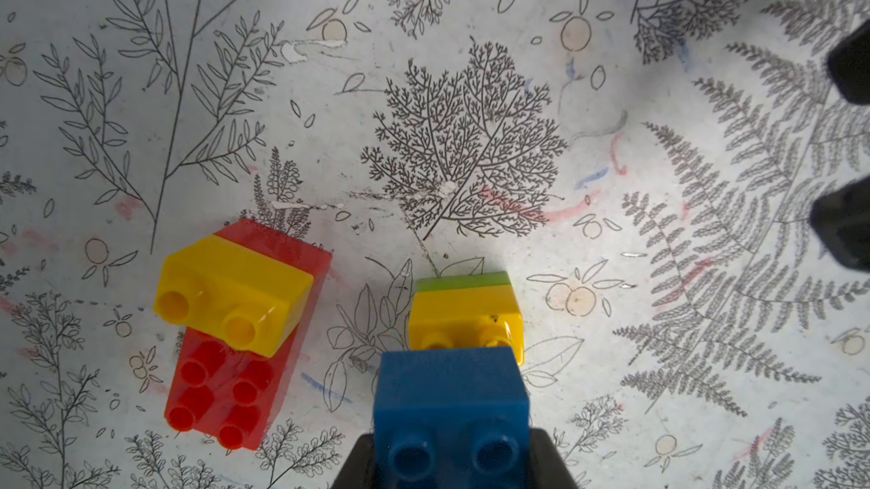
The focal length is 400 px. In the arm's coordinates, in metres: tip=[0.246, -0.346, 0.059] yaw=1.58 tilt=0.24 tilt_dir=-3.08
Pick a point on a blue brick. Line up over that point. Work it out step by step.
Blue brick: at (453, 403)
Spot straight below the gripper: (447, 448)
Offset right in the image: about 0.001 m
Offset up in the image: about 0.020 m
Image right, in the arm's axes = (cos(yaw), sin(yaw)) = (cos(1.58), sin(1.58)) = (-0.009, 1.000)
Image up, in the arm's axes = (-sin(yaw), cos(yaw)) = (-1.000, -0.009)
Move = offset right * image right + offset up * image up = 0.001 * (-0.009, 1.000) + 0.020 * (-1.000, -0.009) = (-0.020, 0.001) m
New position = tip + move = (0.246, -0.346) + (-0.020, 0.001) = (0.226, -0.345) m
Length of the move = sqrt((-0.020)^2 + 0.001^2) = 0.02002 m
Lined up already (within 0.02 m)? 0.02002 >= 0.02, so no
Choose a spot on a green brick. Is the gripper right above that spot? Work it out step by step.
Green brick: at (493, 278)
Spot straight below the gripper: (447, 448)
Offset right in the image: about 0.015 m
Offset up in the image: about 0.024 m
Image right, in the arm's axes = (cos(yaw), sin(yaw)) = (cos(1.58), sin(1.58)) = (-0.009, 1.000)
Image up, in the arm's axes = (-sin(yaw), cos(yaw)) = (-1.000, -0.009)
Move = offset right * image right + offset up * image up = 0.015 * (-0.009, 1.000) + 0.024 * (-1.000, -0.009) = (-0.024, 0.015) m
New position = tip + move = (0.246, -0.346) + (-0.024, 0.015) = (0.222, -0.331) m
Length of the move = sqrt((-0.024)^2 + 0.015^2) = 0.028 m
Lined up (within 0.02 m)? 0.028 >= 0.02, so no
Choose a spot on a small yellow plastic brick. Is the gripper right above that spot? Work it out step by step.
Small yellow plastic brick: at (473, 317)
Spot straight below the gripper: (447, 448)
Offset right in the image: about 0.007 m
Offset up in the image: about 0.022 m
Image right, in the arm's axes = (cos(yaw), sin(yaw)) = (cos(1.58), sin(1.58)) = (-0.009, 1.000)
Image up, in the arm's axes = (-sin(yaw), cos(yaw)) = (-1.000, -0.009)
Move = offset right * image right + offset up * image up = 0.007 * (-0.009, 1.000) + 0.022 * (-1.000, -0.009) = (-0.022, 0.007) m
New position = tip + move = (0.246, -0.346) + (-0.022, 0.007) = (0.224, -0.339) m
Length of the move = sqrt((-0.022)^2 + 0.007^2) = 0.023 m
Lined up (within 0.02 m)? 0.023 >= 0.02, so no
